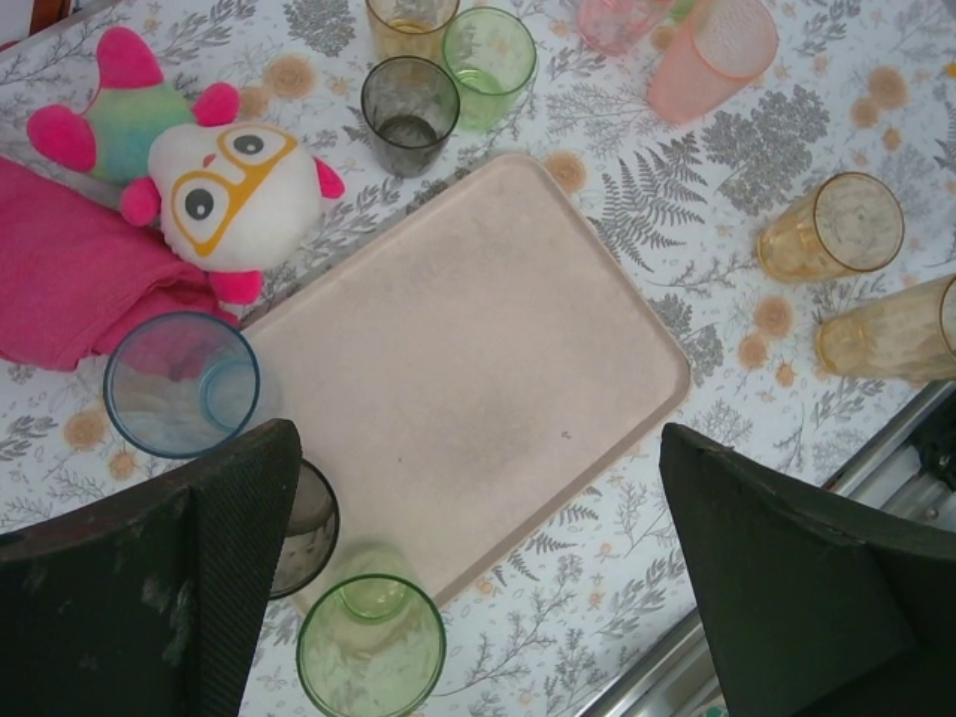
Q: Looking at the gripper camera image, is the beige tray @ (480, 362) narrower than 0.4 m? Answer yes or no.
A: Yes.
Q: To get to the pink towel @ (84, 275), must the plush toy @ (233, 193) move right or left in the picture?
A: Left.
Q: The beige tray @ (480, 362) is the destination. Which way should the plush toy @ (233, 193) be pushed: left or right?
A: Right.
